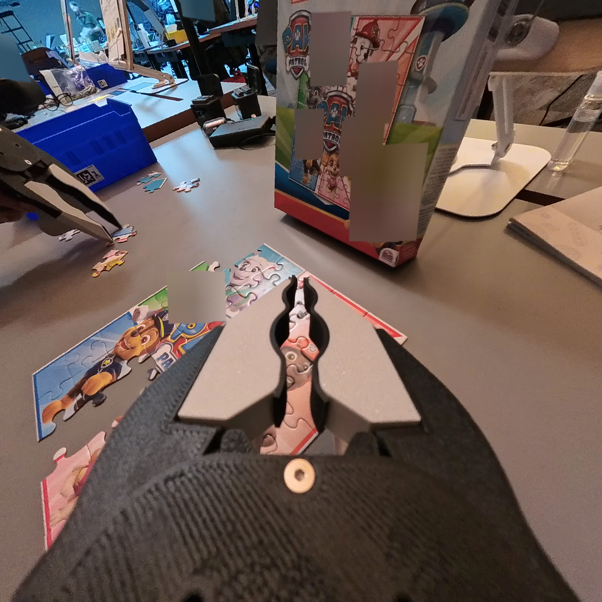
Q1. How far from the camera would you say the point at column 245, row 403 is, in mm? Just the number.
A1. 67

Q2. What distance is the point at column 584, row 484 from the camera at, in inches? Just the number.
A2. 5.1

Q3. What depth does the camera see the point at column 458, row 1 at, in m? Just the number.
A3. 0.136

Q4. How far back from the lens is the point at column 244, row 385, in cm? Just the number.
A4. 7.2

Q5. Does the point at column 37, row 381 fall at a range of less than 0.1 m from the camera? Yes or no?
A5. No.

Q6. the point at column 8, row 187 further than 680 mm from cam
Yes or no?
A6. No.

